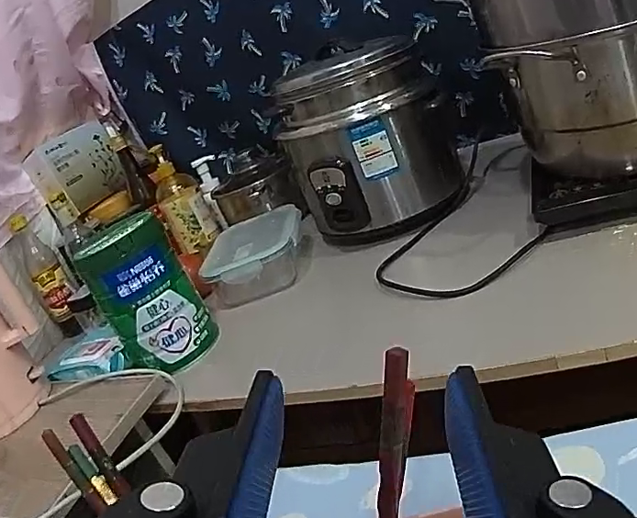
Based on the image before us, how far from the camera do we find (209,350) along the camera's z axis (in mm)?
727

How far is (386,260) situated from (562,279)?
0.817 feet

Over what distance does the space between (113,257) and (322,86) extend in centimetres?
35.1

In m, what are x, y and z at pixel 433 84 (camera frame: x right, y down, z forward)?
(0.161, -0.247, 0.769)

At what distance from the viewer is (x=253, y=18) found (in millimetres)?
1008

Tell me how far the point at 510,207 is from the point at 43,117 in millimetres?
915

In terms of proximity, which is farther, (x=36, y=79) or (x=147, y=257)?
(x=36, y=79)

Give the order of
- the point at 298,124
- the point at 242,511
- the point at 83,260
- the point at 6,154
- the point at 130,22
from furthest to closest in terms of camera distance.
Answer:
the point at 130,22 > the point at 6,154 > the point at 298,124 > the point at 83,260 > the point at 242,511

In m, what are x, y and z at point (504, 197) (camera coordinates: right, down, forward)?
(0.265, -0.088, 0.780)

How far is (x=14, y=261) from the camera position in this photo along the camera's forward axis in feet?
3.119

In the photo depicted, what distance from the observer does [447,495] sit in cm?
40.6

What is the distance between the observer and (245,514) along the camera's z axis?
0.084m

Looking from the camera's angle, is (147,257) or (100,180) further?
(100,180)

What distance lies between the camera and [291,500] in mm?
479

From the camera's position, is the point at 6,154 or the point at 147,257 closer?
the point at 147,257

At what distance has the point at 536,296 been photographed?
1.761ft

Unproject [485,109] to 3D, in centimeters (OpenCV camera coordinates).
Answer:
(29.9, -27.1, 97.6)

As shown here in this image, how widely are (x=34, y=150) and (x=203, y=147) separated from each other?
373 millimetres

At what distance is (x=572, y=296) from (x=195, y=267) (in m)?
0.624

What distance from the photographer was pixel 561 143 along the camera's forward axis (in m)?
0.606

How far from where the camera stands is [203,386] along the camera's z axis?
0.652 m

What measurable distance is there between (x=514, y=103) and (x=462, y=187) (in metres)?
0.211

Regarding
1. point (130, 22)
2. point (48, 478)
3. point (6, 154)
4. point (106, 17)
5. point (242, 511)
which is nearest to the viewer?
point (242, 511)
